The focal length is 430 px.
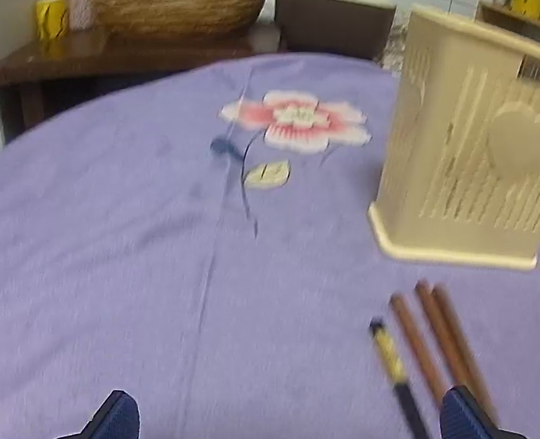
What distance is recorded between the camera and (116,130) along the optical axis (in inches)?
15.27

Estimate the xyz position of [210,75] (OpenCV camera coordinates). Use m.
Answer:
(-0.076, -0.185, 0.520)

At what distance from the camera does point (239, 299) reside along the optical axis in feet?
0.733

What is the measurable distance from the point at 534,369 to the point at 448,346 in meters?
0.060

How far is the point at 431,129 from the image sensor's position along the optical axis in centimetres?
21.8

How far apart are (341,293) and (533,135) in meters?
0.149

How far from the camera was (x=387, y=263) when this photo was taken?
262mm

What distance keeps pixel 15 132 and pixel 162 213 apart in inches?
29.49

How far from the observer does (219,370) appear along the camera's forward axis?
18.5cm

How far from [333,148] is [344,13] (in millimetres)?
430

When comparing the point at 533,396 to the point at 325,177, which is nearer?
the point at 533,396

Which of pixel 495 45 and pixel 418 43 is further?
pixel 418 43

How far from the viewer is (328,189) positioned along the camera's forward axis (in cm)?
33.0

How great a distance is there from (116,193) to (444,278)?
0.771 ft

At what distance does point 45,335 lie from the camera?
0.616 feet

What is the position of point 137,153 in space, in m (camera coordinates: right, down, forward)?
(-0.112, -0.058, 0.348)

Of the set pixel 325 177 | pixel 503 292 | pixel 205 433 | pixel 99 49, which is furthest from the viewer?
pixel 99 49

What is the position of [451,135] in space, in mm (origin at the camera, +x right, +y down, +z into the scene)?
(99, -49, 217)

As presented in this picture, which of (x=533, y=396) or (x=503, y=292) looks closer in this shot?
(x=533, y=396)

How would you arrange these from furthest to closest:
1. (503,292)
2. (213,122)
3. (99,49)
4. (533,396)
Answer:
(99,49) → (213,122) → (503,292) → (533,396)

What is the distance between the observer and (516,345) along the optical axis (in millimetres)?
212

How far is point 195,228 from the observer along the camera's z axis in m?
0.270

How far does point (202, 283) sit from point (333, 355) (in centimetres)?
8.2
